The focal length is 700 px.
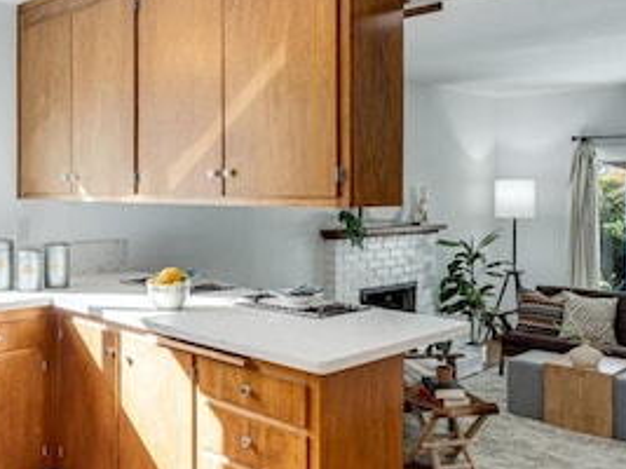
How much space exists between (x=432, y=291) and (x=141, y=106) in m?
4.61

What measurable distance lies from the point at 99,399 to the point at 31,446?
496 millimetres

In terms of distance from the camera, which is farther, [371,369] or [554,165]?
[554,165]

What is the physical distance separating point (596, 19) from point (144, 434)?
3.49 meters

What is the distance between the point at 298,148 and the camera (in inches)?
95.5

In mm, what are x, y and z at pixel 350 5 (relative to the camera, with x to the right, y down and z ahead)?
(106, -734, 2273)

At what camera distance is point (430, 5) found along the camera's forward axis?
2829 millimetres

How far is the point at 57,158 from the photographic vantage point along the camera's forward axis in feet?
11.1

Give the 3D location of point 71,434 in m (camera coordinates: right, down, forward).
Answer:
(-1.11, 0.92, 3.12)

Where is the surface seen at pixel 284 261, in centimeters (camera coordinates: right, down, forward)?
(-24, 19, 522)

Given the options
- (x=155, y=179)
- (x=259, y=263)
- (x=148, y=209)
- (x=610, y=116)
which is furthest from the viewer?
(x=610, y=116)

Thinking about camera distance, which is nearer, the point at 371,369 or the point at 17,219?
the point at 371,369

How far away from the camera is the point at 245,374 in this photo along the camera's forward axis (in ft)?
7.80

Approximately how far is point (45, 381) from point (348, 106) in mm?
1950

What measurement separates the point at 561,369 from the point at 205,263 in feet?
7.51

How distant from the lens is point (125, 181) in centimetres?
309

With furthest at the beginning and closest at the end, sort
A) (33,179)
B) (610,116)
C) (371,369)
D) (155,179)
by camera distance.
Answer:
1. (610,116)
2. (33,179)
3. (155,179)
4. (371,369)

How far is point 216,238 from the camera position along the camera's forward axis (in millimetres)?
4581

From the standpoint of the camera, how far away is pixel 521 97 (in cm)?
776

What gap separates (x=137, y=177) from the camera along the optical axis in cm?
305

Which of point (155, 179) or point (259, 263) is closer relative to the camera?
point (155, 179)

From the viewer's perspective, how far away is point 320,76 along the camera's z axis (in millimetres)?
2354

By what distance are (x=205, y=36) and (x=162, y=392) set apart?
55.0 inches
